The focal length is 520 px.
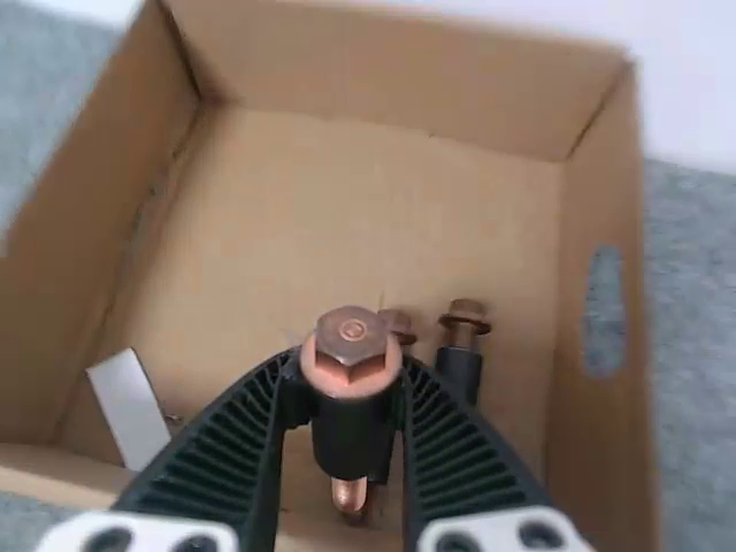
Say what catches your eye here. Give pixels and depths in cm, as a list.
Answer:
- cardboard box (368, 69): 23.8 cm

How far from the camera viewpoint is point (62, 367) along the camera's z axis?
19.0cm

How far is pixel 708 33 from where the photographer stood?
0.713 ft

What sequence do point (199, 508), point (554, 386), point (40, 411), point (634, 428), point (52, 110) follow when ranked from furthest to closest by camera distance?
1. point (52, 110)
2. point (554, 386)
3. point (40, 411)
4. point (634, 428)
5. point (199, 508)

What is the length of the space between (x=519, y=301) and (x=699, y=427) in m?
0.088

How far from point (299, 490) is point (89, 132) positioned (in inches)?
6.02

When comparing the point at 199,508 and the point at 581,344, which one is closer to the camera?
the point at 199,508

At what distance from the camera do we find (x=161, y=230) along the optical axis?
23.5cm

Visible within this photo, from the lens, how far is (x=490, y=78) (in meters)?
0.230

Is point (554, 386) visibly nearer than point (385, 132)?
Yes

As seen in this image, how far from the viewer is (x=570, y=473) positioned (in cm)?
18.3

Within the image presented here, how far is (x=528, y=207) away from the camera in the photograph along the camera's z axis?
254 mm

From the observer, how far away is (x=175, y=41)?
23.4 centimetres

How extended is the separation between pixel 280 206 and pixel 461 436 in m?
0.174

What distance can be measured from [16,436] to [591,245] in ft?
0.715

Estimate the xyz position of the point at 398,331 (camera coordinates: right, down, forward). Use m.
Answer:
(0.008, 0.022, 0.206)

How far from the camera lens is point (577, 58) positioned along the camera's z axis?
0.699 feet

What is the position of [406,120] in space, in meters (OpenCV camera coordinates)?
(0.014, -0.079, 0.262)
